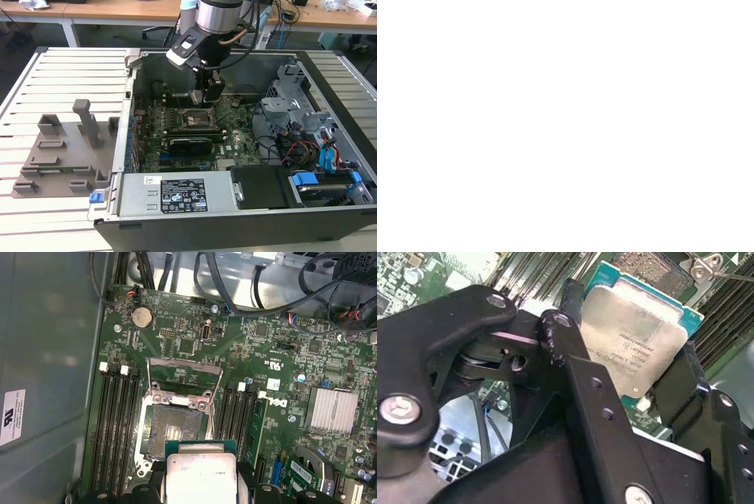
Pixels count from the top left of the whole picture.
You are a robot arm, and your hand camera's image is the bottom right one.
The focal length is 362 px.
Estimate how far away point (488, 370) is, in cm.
10.5
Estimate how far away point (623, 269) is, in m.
0.233
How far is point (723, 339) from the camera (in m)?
0.261
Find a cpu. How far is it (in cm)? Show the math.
Position in the image: (636, 331)
Endpoints: (581, 310), (671, 362)
Span in pixels = sqrt((671 - 581)**2 + (362 - 310)**2) = 104 px
Actual span ~ 4.1 cm
Depth = focal length * actual span / span in pixels = 362 * 4.1 / 104 = 14.3 cm
